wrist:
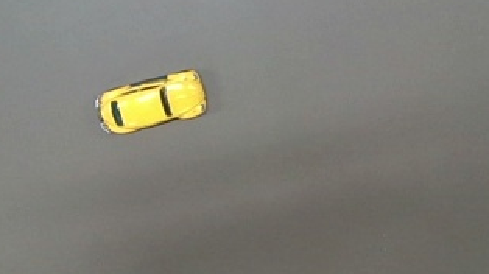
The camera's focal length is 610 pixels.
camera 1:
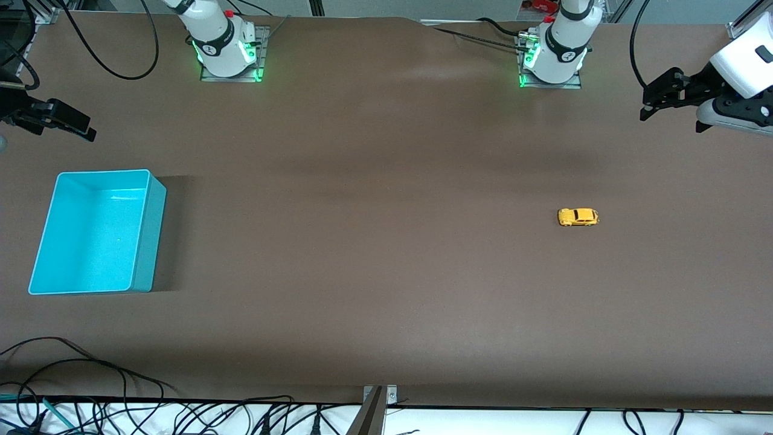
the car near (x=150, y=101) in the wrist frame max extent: 4.3 inches
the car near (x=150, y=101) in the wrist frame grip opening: 1.8 inches
